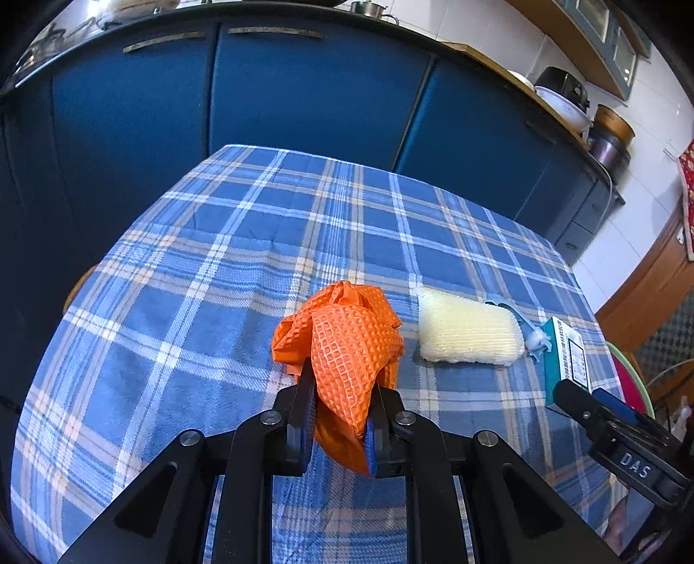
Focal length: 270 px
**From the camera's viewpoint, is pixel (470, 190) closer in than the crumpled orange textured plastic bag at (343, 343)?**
no

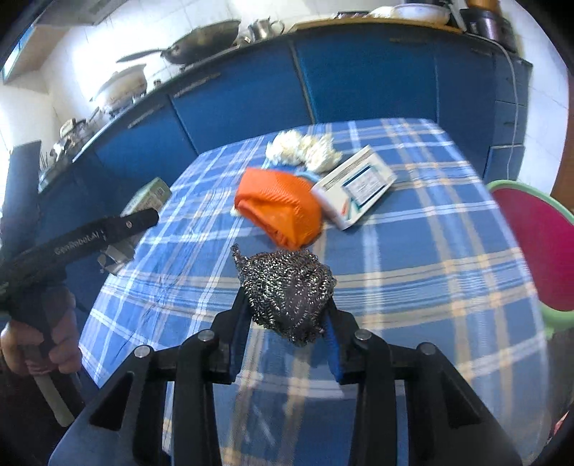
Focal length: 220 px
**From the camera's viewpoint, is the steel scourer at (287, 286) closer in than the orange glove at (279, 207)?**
yes

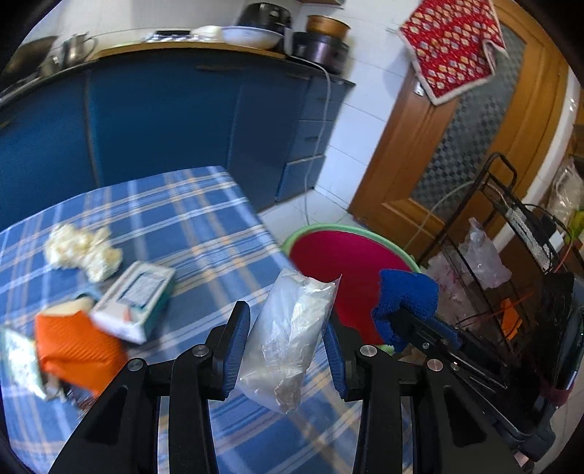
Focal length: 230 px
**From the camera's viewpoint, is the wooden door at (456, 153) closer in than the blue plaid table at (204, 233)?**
no

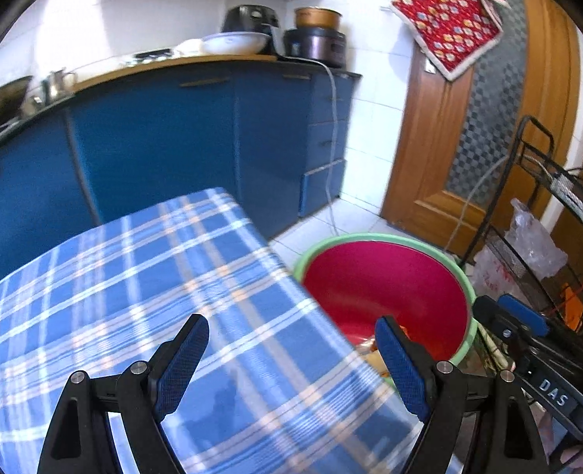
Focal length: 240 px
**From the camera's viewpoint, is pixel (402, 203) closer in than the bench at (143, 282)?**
no

